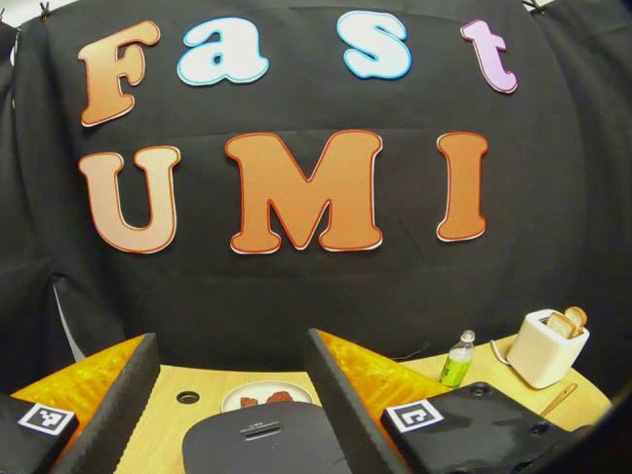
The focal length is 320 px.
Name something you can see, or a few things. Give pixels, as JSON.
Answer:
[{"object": "closed rice cooker", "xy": [269, 463]}]

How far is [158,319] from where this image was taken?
817 mm

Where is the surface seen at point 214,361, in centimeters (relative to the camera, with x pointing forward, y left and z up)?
(85.4, 28.2, -44.2)

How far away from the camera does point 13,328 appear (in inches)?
21.12

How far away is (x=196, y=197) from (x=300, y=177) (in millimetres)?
266

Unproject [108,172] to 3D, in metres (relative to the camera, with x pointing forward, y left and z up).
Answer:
(0.700, 0.562, 0.197)

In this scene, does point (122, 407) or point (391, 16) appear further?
point (391, 16)

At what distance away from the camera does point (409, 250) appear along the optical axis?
2.585 feet

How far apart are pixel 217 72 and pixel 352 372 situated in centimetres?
79.7

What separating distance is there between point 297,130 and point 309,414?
2.163 feet

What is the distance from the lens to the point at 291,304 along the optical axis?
0.803 m

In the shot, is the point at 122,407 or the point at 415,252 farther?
the point at 415,252

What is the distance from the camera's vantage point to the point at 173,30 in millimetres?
616

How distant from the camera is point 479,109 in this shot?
0.729 metres

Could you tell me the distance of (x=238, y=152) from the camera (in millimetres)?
699

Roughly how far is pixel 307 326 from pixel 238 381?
26.2 centimetres

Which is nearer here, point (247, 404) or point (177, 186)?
point (247, 404)

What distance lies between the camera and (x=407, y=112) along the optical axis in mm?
714
